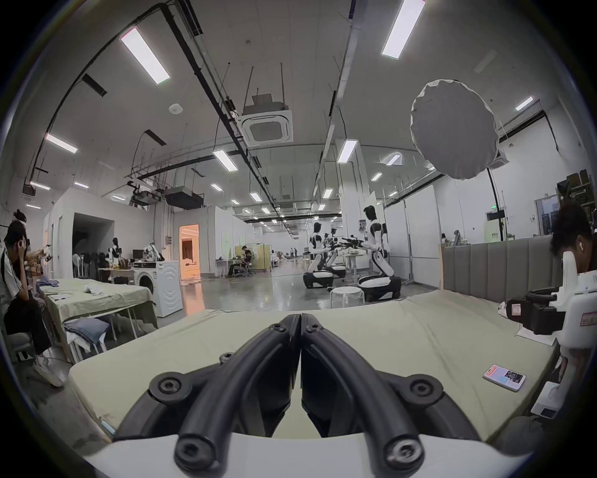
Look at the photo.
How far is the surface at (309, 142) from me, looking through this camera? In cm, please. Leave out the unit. 645.4
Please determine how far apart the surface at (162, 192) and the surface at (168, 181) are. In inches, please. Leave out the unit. 41.1
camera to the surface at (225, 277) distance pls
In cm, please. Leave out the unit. 708.7
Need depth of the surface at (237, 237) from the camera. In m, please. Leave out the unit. 8.316
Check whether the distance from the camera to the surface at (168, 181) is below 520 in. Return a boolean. True
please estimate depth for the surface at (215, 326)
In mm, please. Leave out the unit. 871
